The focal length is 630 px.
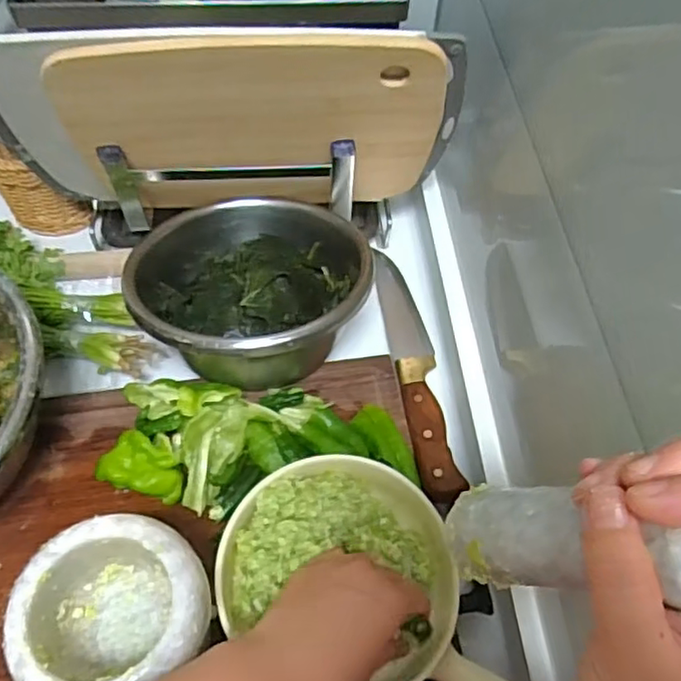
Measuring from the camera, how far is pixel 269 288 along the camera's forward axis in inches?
19.35

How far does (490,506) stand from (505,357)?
32.7cm

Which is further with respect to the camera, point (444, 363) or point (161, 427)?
point (444, 363)

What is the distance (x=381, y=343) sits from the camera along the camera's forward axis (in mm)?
587

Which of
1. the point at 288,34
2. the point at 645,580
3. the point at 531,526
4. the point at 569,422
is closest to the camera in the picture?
the point at 645,580

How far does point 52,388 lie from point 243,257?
0.22 meters

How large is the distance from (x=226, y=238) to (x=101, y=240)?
0.13 metres

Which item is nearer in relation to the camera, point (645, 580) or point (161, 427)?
point (645, 580)

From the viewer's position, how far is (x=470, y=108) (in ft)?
2.12

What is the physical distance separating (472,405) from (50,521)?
0.33 meters

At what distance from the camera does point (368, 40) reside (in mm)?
411

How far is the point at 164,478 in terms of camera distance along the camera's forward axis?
0.46 meters

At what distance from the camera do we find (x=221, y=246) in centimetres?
58.2

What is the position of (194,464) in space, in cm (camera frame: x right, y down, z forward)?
(-10.8, 9.2, 46.9)

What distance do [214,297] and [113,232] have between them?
178 mm

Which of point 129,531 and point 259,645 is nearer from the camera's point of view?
point 259,645

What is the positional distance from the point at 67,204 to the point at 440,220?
364mm

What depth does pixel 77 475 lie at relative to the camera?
1.582 ft

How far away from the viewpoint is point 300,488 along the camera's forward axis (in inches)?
16.66

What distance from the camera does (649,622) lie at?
181 mm

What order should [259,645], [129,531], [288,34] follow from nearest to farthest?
[259,645] → [129,531] → [288,34]

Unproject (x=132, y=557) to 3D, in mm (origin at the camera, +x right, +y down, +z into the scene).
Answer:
(-132, 137, 400)

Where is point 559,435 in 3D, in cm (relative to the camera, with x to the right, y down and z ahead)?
(18.4, 8.0, 53.0)
